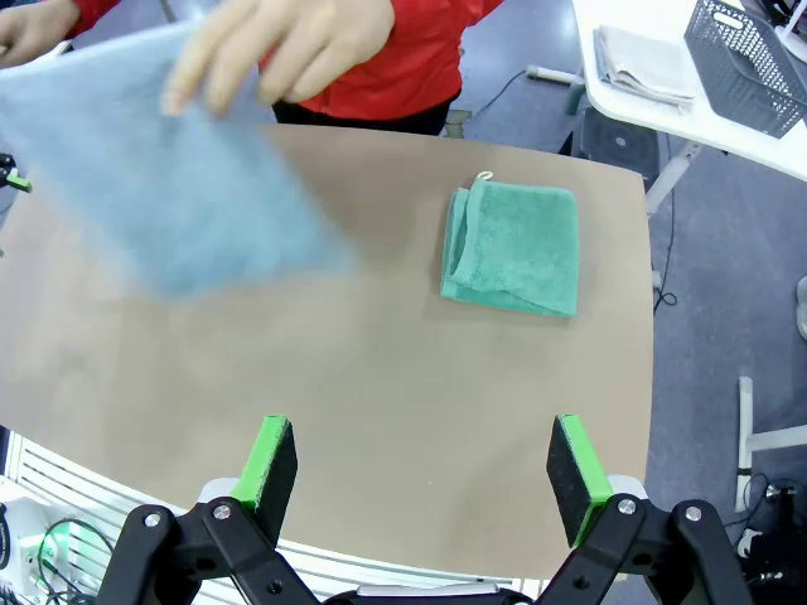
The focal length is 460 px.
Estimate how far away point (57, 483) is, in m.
0.644
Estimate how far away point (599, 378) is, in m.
0.543
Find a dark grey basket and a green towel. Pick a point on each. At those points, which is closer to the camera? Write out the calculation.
Dark grey basket: at (745, 51), depth: about 75.1 cm
Green towel: at (513, 246), depth: about 56.7 cm
Depths: 56.7 < 75.1
Closer to the camera: green towel
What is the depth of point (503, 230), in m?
0.578
